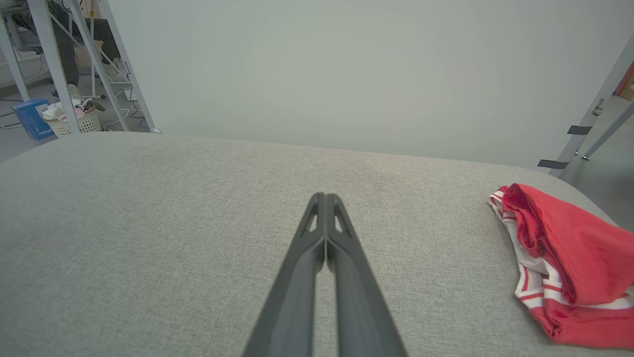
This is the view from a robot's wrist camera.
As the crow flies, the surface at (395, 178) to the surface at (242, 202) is 22.9 centimeters.
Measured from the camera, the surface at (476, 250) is 26.2 centimeters away.
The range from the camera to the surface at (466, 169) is 41.9 centimeters.
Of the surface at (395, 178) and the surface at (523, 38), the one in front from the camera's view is the surface at (395, 178).
